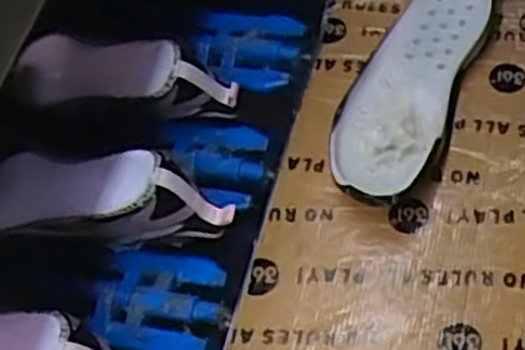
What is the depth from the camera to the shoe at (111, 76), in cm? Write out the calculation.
Edge pixels: (13, 67), (239, 87)
True span across the line of sight ≈ 21.5 cm
Span in the image = sqrt((239 - 13)^2 + (87 - 67)^2) = 227 px
Focal length ≈ 780 px
Depth = focal length * true span / span in the image = 780 * 21.5 / 227 = 73.9 cm
